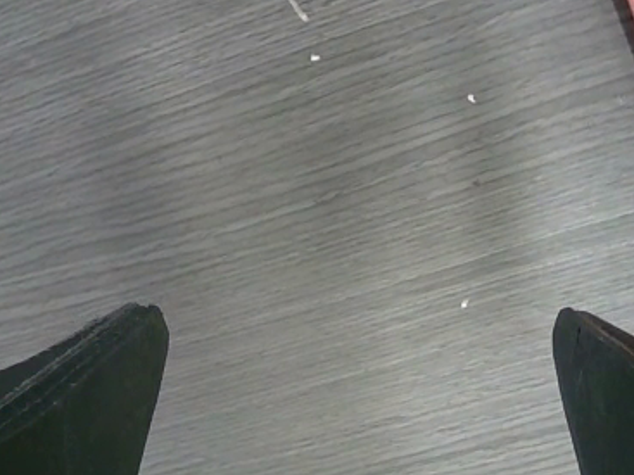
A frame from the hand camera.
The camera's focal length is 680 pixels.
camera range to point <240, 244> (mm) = 252
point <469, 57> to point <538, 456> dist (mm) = 148
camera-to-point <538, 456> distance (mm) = 248
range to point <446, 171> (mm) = 234
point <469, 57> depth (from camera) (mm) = 226
